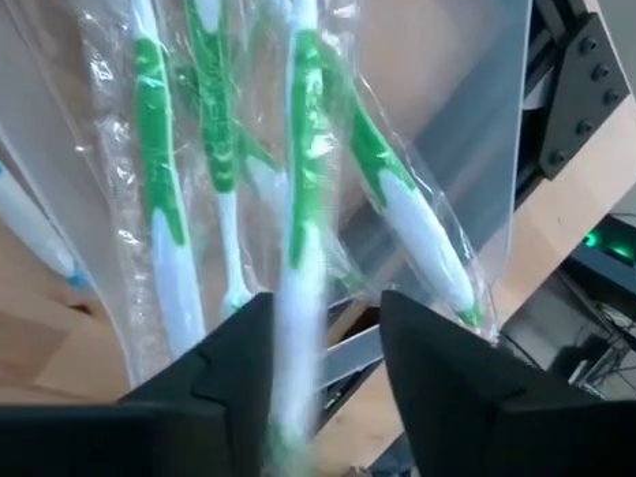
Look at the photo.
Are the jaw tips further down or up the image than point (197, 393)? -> Up.
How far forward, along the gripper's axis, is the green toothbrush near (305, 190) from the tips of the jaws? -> 0.7in.
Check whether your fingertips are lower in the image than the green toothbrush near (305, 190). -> Yes.
